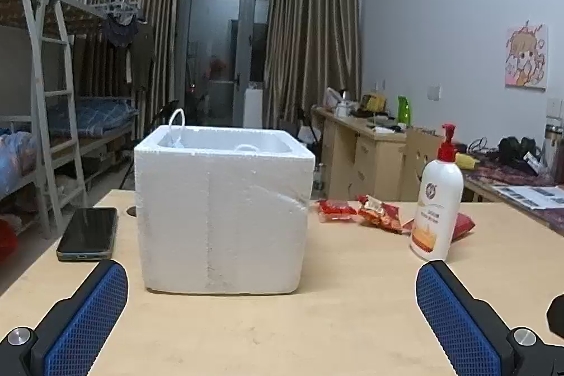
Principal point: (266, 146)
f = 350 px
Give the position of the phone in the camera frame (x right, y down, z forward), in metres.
-0.259, 0.104, 0.434
